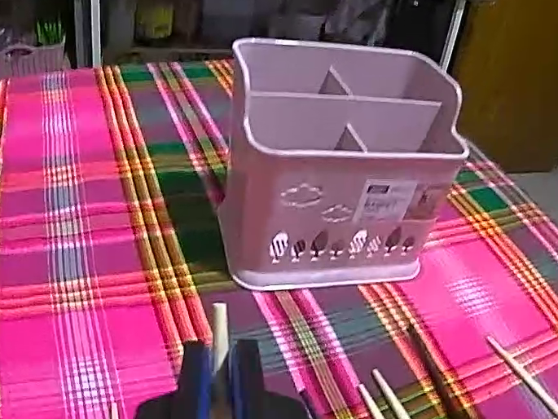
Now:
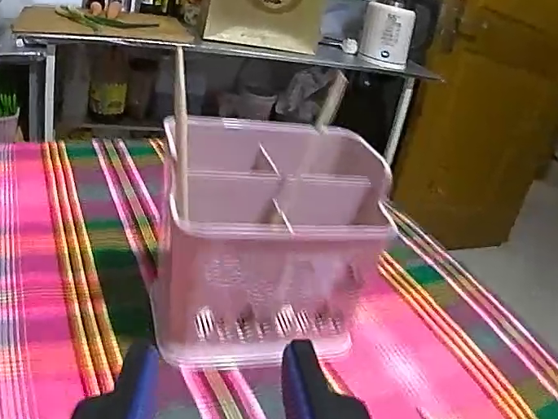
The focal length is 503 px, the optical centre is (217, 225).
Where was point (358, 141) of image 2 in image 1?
[428, 63]
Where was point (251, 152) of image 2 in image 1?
[320, 75]
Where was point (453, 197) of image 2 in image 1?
[504, 121]
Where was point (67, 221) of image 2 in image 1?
[128, 146]
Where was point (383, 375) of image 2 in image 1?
[451, 301]
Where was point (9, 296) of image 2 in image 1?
[74, 225]
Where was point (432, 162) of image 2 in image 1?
[483, 84]
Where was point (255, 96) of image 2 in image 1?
[304, 16]
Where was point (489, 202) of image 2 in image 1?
[540, 127]
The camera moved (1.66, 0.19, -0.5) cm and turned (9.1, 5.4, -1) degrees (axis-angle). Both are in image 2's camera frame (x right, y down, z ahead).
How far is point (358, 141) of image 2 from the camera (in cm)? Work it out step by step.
Same point in image 1: (428, 63)
Lens distortion: too large to triangulate
Estimated depth ≈ 36.2 cm
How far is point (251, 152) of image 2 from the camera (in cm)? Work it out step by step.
Same point in image 1: (320, 75)
Lens distortion: too large to triangulate
Estimated depth ≈ 36.1 cm
